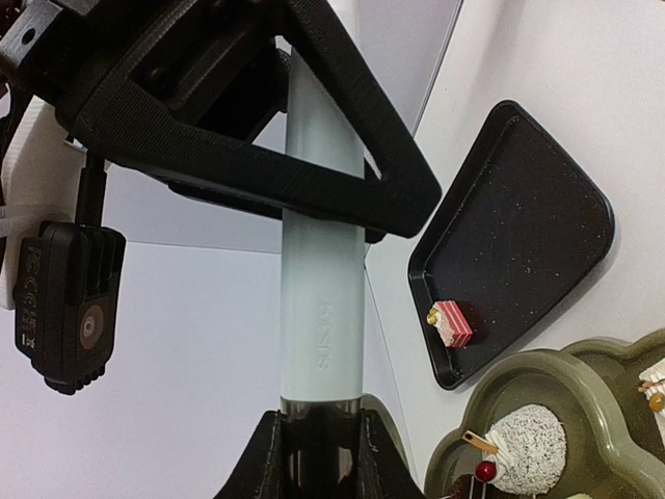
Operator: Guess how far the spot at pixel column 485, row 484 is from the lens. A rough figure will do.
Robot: ~184 millimeters
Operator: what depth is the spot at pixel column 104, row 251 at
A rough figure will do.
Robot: ~102 millimeters
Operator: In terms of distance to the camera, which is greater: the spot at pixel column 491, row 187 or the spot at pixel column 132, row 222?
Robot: the spot at pixel column 132, row 222
